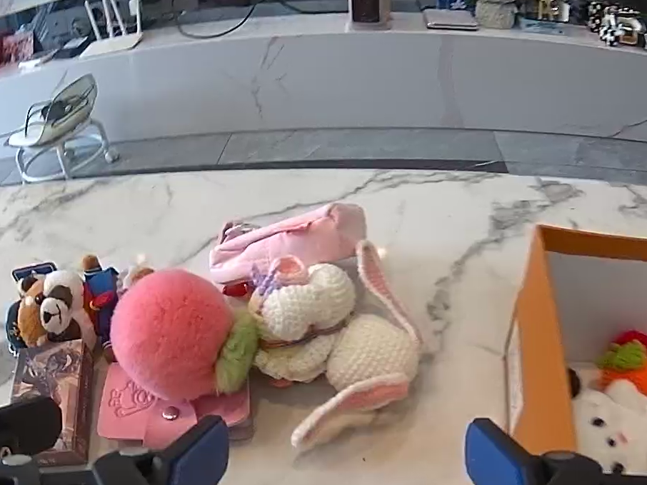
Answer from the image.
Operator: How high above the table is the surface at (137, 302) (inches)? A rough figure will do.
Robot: 3 inches.
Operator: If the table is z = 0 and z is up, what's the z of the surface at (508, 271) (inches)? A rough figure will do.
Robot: 0 inches.
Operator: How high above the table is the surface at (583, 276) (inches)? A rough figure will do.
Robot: 3 inches.
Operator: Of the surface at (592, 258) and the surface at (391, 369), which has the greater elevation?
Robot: The surface at (592, 258).
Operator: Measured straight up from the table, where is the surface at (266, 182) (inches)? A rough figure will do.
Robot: 0 inches.
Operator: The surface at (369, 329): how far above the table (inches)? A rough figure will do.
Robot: 2 inches.
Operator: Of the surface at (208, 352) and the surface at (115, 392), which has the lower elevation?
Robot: The surface at (115, 392).
